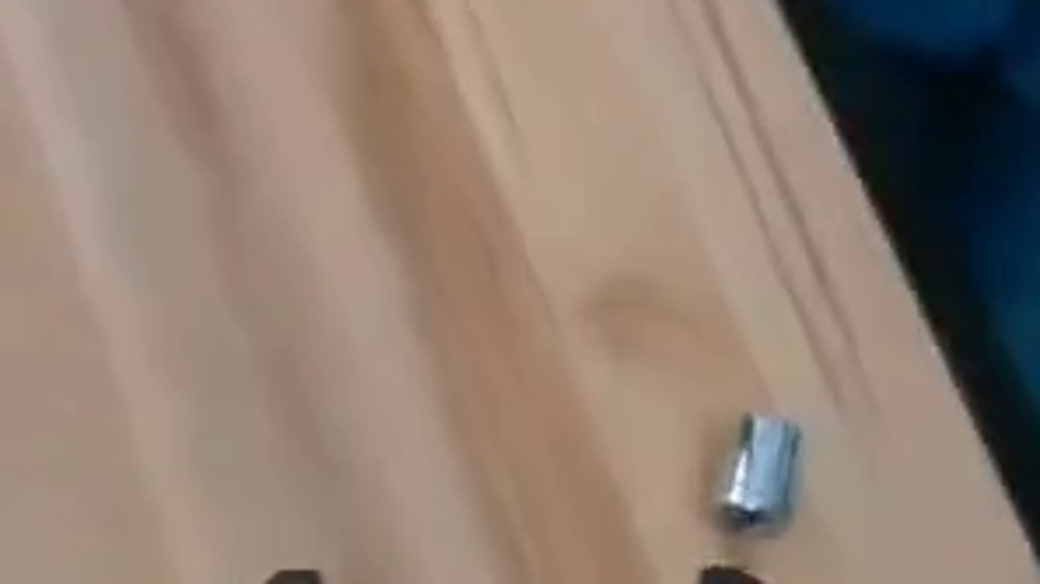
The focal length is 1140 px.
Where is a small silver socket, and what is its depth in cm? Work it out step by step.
Pixel: (758, 470)
Edge pixels: (758, 414), (758, 526)
Size in pixels = 526 − 414 = 112 px
Actual size ≈ 2.4 cm
Distance = focal length × actual size / size in pixels = 1140 × 2.4 / 112 = 24.4 cm
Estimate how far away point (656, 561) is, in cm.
22.3
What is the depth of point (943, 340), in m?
0.265
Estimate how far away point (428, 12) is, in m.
0.244
